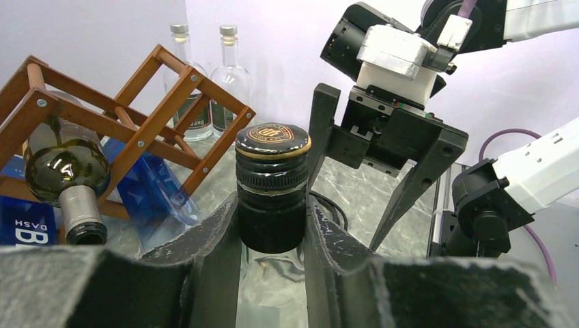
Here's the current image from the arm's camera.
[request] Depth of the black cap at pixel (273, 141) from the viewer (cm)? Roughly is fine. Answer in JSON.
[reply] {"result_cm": 11}
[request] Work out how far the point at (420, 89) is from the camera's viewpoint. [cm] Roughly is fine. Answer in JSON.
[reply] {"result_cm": 23}
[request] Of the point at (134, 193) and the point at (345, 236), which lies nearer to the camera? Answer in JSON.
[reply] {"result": "point at (345, 236)"}
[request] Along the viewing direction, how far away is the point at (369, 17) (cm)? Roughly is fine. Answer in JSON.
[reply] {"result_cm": 29}
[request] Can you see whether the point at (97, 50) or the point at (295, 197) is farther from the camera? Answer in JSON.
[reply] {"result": "point at (97, 50)"}
